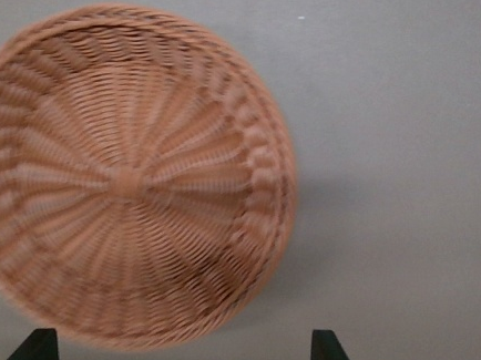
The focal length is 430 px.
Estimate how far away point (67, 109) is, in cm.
38.8
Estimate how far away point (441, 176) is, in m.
0.40
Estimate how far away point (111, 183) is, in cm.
40.2
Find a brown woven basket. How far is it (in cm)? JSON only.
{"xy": [124, 173], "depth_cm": 39.9}
